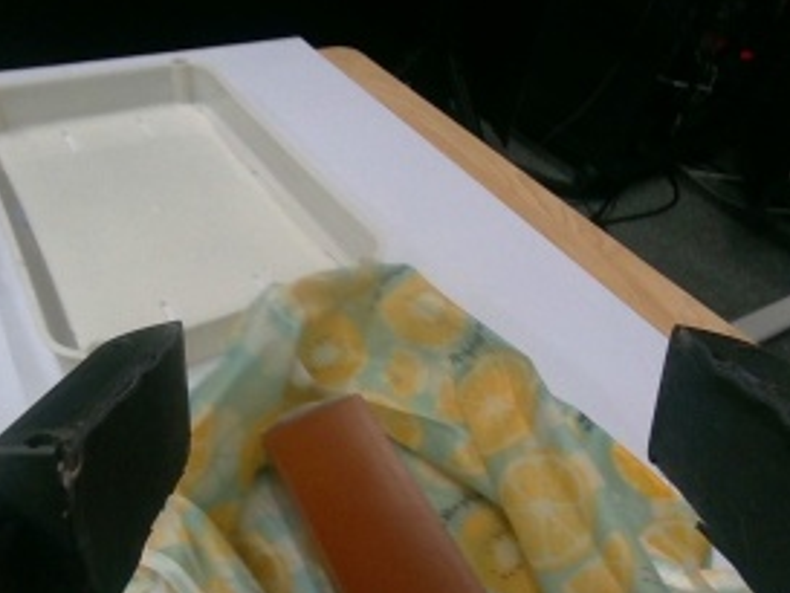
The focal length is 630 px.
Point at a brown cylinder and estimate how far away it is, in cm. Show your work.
Location: (392, 551)
Edges: (338, 592), (444, 528)
Span in pixels = sqrt((444 - 338)^2 + (592 - 528)^2) = 124 px
Actual span: about 4.8 cm
Distance = focal length * actual span / span in pixels = 630 * 4.8 / 124 = 24.4 cm
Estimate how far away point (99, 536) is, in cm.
6.9
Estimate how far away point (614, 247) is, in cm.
53.2
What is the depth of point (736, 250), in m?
1.70
